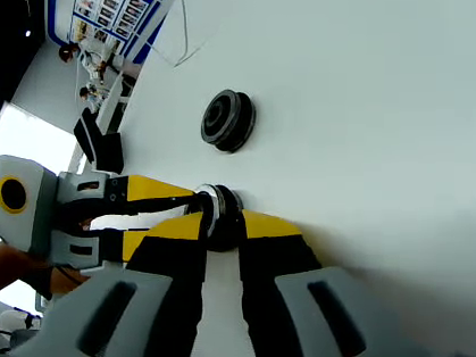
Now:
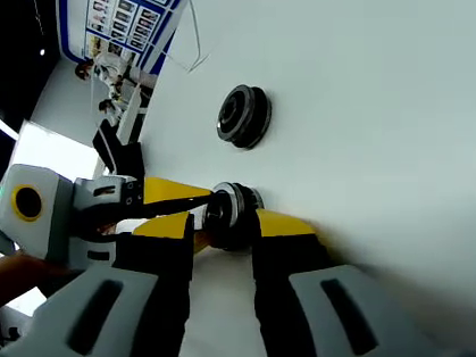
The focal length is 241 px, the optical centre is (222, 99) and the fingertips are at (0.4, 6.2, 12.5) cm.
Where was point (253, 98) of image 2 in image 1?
[239, 103]
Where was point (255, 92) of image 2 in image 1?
[240, 98]
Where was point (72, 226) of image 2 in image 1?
[54, 220]
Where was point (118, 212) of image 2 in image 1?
[101, 207]
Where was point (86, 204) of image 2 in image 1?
[70, 198]
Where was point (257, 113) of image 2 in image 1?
[242, 118]
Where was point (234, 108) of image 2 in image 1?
[220, 112]
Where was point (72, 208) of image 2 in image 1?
[55, 202]
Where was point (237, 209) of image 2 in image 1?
[219, 211]
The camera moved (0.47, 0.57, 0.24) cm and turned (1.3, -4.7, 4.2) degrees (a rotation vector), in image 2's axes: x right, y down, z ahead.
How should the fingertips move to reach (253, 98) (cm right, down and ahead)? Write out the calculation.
Match in image 1: (239, 103)
Lens distortion: small
Corrected for the turn = (239, 103) rotated by (-1.3, 4.7, -4.2) degrees = (259, 107)
Shift in y = 107 - 98 = 9 px, too small to triangulate
Estimated depth ≈ 15.2 cm
Right of the camera = (x - centre x) × depth / focal length = (253 - 222) × 15.2 / 241 = 2.0 cm
Down from the camera = (y - centre y) × depth / focal length = (98 - 99) × 15.2 / 241 = -0.1 cm
Offset = (right, down, depth) - fingertips = (2.0, -0.1, 15.2) - (0.4, 6.2, 12.5) = (1.6, -6.3, 2.7) cm
If I closed now, would that point be between the fingertips? no
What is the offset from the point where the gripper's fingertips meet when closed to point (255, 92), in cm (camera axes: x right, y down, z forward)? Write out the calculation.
Match in image 1: (240, 98)
Lens distortion: small
Corrected for the turn = (240, 98) rotated by (-1.3, 4.7, -4.2) degrees = (260, 101)
Shift in y = 101 - 92 = 9 px, too small to triangulate
Estimated depth ≈ 15.6 cm
Right of the camera = (x - centre x) × depth / focal length = (255 - 222) × 15.6 / 241 = 2.1 cm
Down from the camera = (y - centre y) × depth / focal length = (92 - 99) × 15.6 / 241 = -0.5 cm
Offset = (right, down, depth) - fingertips = (2.1, -0.5, 15.6) - (0.4, 6.2, 12.5) = (1.7, -6.7, 3.1) cm
If I closed now, would that point be between the fingertips? no
